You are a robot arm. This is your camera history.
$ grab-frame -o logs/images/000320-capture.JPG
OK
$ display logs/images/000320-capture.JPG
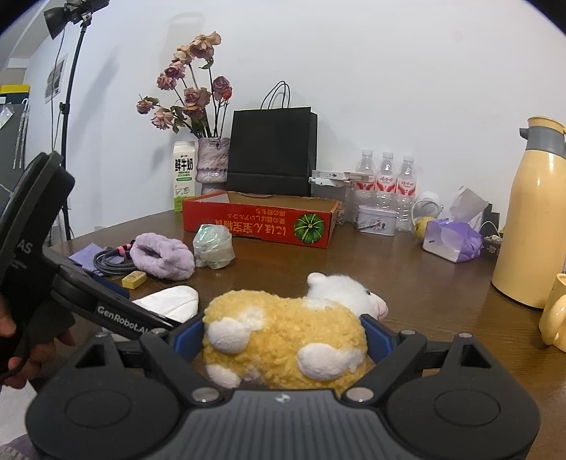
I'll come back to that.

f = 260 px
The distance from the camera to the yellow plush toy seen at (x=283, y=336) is 5 inches.
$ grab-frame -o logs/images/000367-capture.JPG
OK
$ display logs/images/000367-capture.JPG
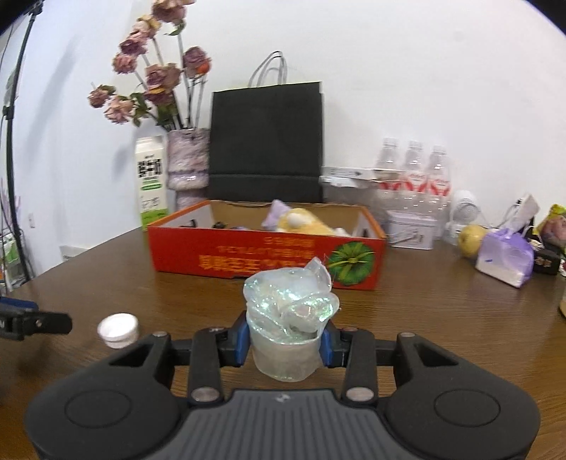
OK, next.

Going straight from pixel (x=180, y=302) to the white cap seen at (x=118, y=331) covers 4 inches.
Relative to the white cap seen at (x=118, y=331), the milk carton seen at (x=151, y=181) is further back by 14 inches.
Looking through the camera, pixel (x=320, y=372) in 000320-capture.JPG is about 4 inches away.
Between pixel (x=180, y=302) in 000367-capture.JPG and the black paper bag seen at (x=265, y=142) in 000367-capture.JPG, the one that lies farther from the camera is the black paper bag seen at (x=265, y=142) in 000367-capture.JPG.
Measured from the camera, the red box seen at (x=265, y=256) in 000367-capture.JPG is 13 inches away.
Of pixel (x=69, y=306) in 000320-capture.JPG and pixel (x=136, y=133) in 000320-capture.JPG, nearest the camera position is pixel (x=69, y=306) in 000320-capture.JPG.
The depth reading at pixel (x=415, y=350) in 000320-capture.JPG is 3 inches.
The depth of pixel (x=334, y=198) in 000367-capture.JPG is 22 inches.
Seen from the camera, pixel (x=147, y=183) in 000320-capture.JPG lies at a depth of 41 inches.
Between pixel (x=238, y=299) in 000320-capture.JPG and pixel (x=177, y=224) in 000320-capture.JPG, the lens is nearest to pixel (x=238, y=299) in 000320-capture.JPG.
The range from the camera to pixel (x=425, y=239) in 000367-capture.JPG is 19 inches.
